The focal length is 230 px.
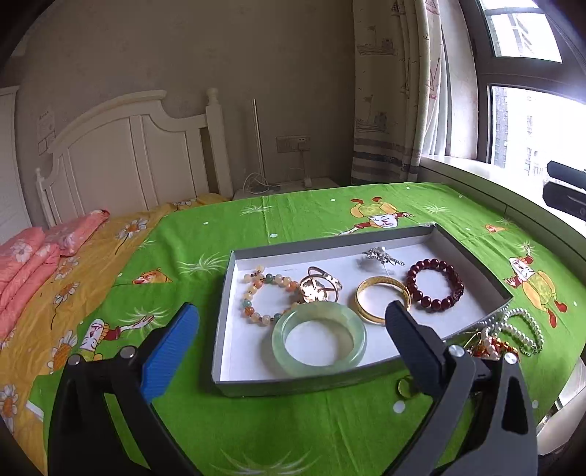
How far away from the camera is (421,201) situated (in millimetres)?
448

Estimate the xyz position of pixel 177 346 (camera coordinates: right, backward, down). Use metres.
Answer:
(-0.050, -0.082, 0.046)

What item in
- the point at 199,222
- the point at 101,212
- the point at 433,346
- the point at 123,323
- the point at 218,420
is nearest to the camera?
the point at 433,346

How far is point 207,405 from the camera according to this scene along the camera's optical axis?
0.135 m

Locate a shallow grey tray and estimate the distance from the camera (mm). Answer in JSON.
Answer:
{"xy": [234, 293], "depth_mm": 240}

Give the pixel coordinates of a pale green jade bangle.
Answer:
[318, 339]

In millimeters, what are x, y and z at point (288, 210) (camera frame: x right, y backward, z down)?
(-8, -451, -62)

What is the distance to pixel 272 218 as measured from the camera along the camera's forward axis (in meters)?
0.422

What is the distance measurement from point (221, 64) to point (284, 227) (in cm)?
105.1

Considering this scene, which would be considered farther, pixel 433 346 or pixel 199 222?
pixel 199 222

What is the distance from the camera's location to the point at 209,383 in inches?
6.02

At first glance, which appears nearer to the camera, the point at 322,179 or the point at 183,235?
the point at 183,235

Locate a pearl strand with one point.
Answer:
(519,330)

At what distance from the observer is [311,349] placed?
0.177m

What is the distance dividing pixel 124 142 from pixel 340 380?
1.377 meters

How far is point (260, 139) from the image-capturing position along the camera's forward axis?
3.515ft

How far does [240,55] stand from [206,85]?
238 millimetres

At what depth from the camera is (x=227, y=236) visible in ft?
1.225

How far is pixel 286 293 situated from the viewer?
9.50 inches

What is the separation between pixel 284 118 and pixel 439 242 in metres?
1.021
